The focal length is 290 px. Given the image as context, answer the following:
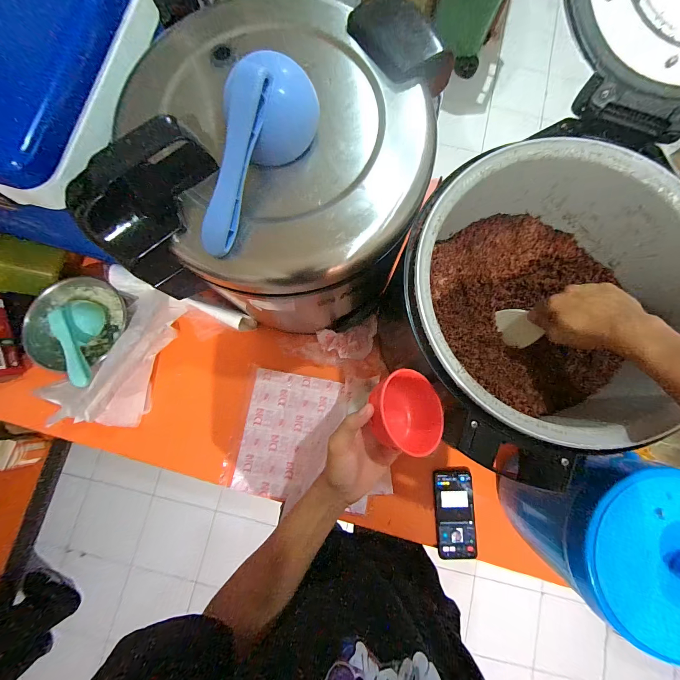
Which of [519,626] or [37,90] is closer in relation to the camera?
[37,90]

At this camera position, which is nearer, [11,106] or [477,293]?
[11,106]

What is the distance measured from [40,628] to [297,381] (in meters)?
2.184

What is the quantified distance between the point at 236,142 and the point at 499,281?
0.444m

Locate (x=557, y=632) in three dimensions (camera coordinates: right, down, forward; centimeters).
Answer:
(97.1, 130.6, 130.6)

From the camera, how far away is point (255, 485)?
1.999 feet

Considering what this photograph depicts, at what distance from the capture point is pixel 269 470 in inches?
23.96

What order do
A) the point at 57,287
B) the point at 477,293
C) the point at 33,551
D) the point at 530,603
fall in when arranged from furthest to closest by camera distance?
the point at 33,551
the point at 530,603
the point at 57,287
the point at 477,293

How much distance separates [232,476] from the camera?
617 mm

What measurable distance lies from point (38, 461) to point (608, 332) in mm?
2183

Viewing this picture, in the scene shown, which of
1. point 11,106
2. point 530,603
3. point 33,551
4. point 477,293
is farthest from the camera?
point 33,551

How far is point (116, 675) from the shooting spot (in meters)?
0.268

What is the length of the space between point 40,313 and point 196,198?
22.27 inches

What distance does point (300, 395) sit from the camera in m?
0.633

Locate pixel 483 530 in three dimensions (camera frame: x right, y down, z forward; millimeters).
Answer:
(741, 980, 1511)

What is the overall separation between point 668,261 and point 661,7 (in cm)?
27.3

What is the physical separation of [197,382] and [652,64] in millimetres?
951

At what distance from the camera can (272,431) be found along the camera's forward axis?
62.4cm

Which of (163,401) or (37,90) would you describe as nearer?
(37,90)

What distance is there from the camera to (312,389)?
63.4 centimetres

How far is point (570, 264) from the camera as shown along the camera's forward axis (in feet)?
1.582

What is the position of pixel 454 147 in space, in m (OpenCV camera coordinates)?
(0.637, -1.072, 1.629)

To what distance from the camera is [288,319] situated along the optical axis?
1.963 ft
